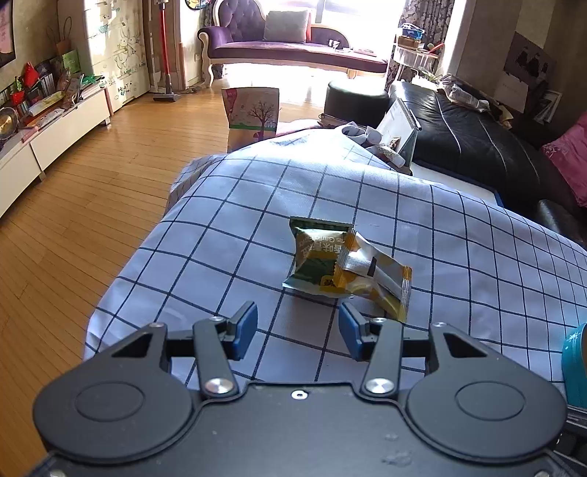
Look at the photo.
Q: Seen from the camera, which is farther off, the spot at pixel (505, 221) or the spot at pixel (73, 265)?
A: The spot at pixel (73, 265)
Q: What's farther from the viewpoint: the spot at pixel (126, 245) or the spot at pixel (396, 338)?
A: The spot at pixel (126, 245)
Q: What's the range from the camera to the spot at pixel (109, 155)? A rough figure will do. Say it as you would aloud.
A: One hundred thirty-three centimetres
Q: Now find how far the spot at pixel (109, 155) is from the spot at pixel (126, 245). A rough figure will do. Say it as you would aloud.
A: Eighty-four centimetres
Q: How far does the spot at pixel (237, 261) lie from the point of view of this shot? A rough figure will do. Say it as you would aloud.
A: Twenty-two centimetres
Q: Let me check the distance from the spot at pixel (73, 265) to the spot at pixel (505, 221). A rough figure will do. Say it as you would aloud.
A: One hundred thirty-two centimetres
